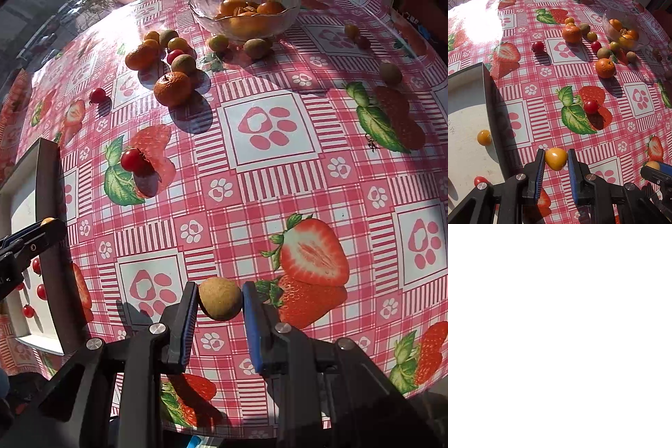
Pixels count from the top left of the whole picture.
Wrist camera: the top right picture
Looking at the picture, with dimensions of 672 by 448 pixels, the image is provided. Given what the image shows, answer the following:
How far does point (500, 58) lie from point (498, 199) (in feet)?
0.72

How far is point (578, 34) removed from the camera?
0.21 m

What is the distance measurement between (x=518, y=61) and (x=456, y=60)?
149 millimetres

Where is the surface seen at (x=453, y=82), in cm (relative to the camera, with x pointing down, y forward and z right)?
(-5.4, 15.9, -17.9)

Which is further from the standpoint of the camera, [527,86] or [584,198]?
[527,86]

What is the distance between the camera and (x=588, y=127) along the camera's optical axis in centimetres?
19.4

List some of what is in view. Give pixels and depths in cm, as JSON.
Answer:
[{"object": "yellow cherry tomato", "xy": [555, 158], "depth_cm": 10.7}, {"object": "white tray", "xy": [451, 144], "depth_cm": 14.9}, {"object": "bench", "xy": [597, 148], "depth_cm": 18.9}]

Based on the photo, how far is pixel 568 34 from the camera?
0.678 ft

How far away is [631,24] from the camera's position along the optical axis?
24.4cm

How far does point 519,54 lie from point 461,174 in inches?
9.11

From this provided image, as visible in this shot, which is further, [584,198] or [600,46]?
[600,46]

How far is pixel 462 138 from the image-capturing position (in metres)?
0.16

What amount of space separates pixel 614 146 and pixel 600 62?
0.470 ft

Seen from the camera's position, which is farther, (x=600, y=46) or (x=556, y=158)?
(x=600, y=46)

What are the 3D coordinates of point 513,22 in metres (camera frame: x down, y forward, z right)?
(-0.209, 0.231, -0.104)

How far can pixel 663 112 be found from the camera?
23.0 cm

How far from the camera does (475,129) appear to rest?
16.3cm

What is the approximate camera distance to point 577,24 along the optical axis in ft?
0.83
